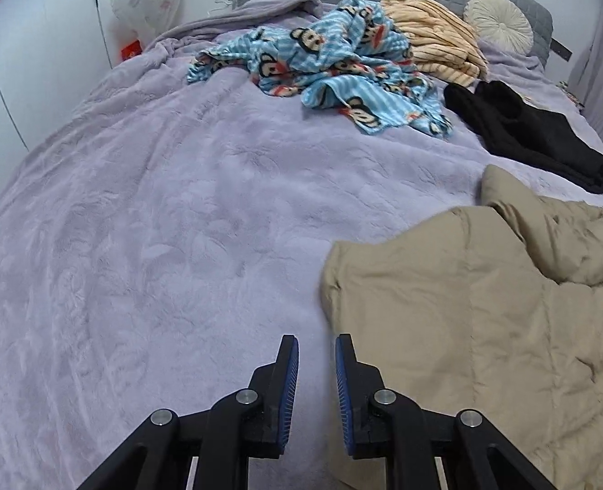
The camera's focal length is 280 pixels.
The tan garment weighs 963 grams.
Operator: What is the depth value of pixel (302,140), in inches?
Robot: around 12.3 in
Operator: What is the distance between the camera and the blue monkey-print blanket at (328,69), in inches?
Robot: around 16.2 in
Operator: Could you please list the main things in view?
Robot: Bedspread, tan garment, black garment, monkey-print fabric, striped cream fabric, cushions, gripper
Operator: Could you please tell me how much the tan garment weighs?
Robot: 963 grams
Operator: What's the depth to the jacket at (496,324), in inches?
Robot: around 6.3 in
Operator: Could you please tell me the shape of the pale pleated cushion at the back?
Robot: Round
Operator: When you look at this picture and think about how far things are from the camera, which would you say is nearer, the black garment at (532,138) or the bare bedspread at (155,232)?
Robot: the bare bedspread
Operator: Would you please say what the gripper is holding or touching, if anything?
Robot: The gripper does not appear to be holding anything.
